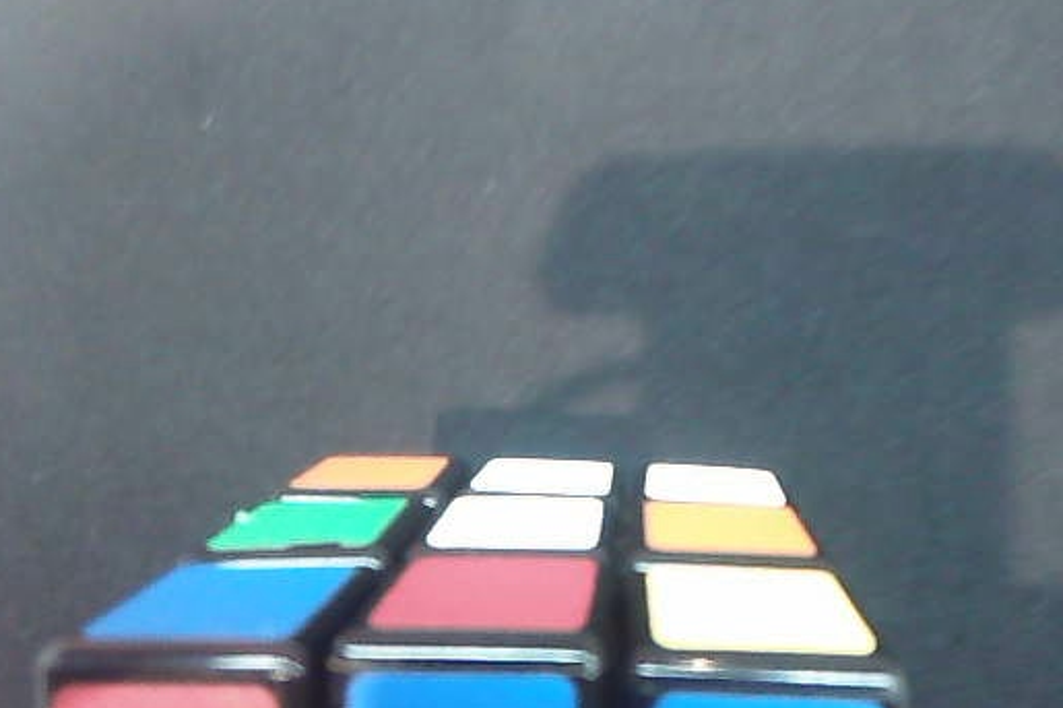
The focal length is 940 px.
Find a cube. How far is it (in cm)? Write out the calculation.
Pixel: (192, 684)
Endpoints: (40, 669), (318, 669)
Size in pixels = 318 − 40 = 278 px
Real size ≈ 1.9 cm
Distance = focal length × real size / size in pixels = 940 × 1.9 / 278 = 6.4 cm
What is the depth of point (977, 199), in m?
0.14
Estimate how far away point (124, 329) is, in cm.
17.2
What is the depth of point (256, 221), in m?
0.17
